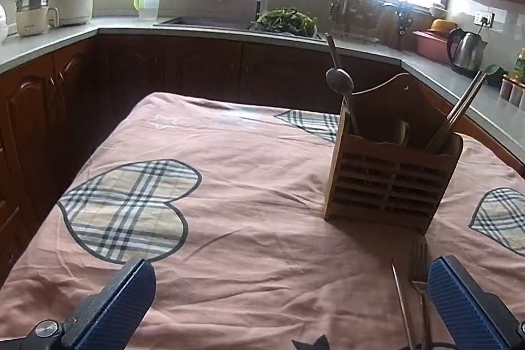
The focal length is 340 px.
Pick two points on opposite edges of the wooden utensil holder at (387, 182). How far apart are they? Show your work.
Real span ~ 18.7 cm
Edges: (383, 223), (411, 76)
Span in the image = sqrt((411 - 383)**2 + (223 - 76)**2) = 150 px
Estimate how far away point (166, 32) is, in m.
1.309
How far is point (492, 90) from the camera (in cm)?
125.1
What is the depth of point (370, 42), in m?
1.702
